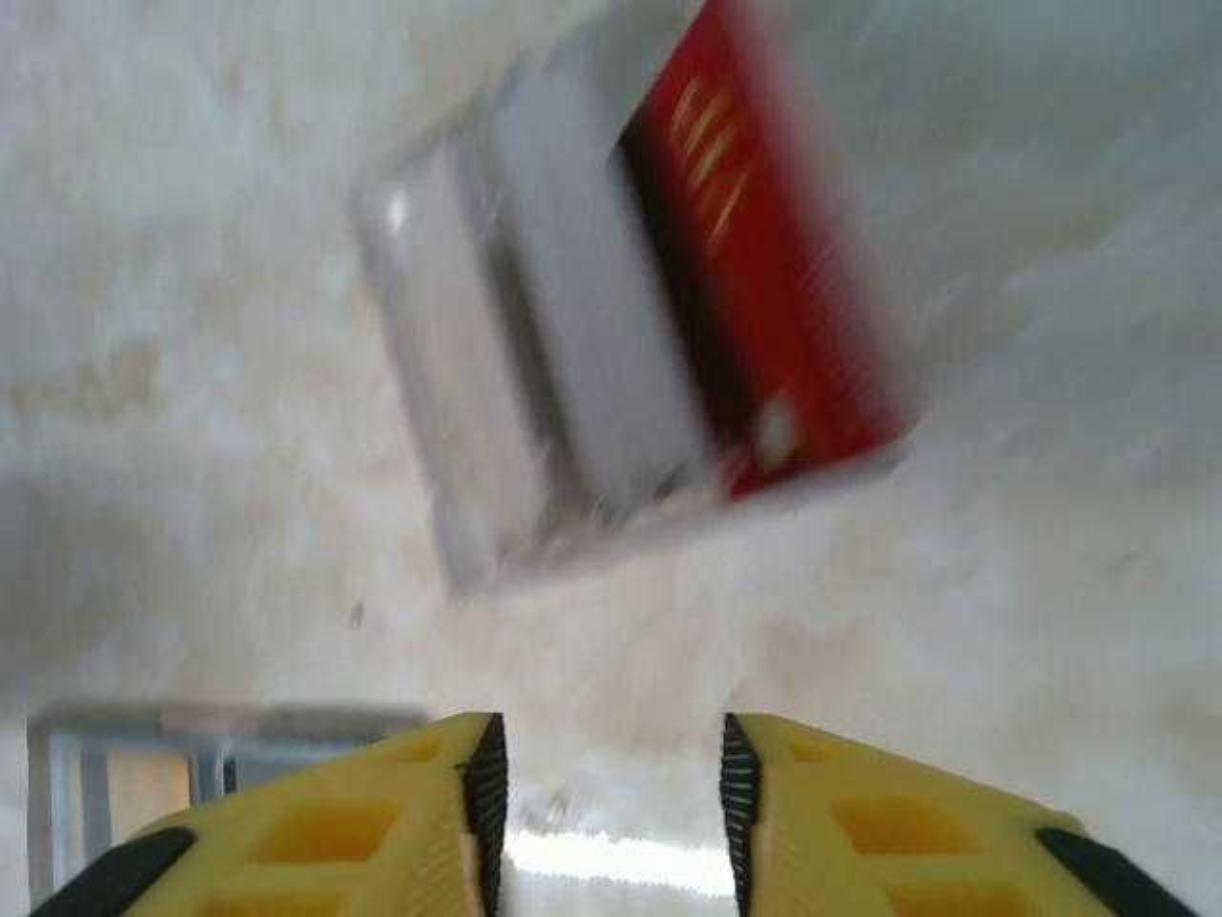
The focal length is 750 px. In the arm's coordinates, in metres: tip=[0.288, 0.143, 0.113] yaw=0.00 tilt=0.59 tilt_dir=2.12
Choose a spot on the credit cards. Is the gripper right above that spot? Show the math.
Credit cards: at (631, 325)
Going straight down, the gripper lands at: (750, 622)
Offset right in the image ~ -0.009 m
Offset up in the image ~ 0.062 m
Image right, in the arm's axes = (cos(yaw), sin(yaw)) = (cos(0.00), sin(0.00)) = (1.000, 0.000)
Image up, in the arm's axes = (-sin(yaw), cos(yaw)) = (0.000, 1.000)
Move = offset right * image right + offset up * image up = -0.009 * (1.000, 0.000) + 0.062 * (0.000, 1.000) = (-0.009, 0.062) m
Goal = tip + move = (0.288, 0.143) + (-0.009, 0.062) = (0.279, 0.205) m
Distance to move = sqrt((-0.009)**2 + 0.062**2) = 0.063 m
Lined up (within 0.02 m)? 0.063 >= 0.02, so no
